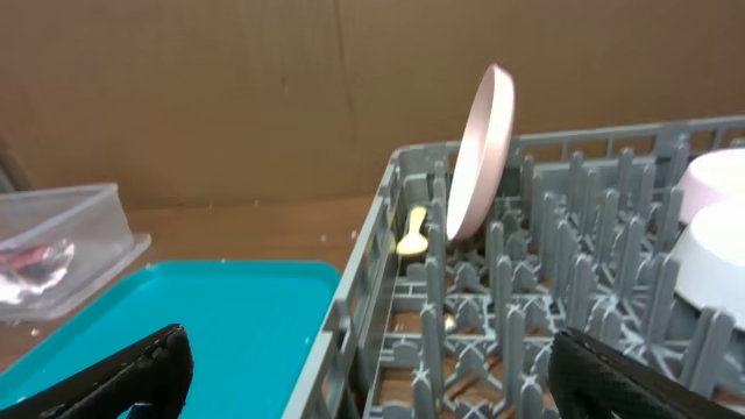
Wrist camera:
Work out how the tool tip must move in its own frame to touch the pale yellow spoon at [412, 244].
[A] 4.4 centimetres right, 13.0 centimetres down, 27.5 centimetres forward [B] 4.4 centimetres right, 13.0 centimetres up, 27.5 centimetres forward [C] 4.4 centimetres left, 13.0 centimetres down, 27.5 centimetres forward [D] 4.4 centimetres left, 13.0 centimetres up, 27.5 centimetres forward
A

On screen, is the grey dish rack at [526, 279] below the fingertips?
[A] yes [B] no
B

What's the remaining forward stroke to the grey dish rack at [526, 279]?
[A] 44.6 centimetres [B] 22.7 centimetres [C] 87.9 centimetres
B

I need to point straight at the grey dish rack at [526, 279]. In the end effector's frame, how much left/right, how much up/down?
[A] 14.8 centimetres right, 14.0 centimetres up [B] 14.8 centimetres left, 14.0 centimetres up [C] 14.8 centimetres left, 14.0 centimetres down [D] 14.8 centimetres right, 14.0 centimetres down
D

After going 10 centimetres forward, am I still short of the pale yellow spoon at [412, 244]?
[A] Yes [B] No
A

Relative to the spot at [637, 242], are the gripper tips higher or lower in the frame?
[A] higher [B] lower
B

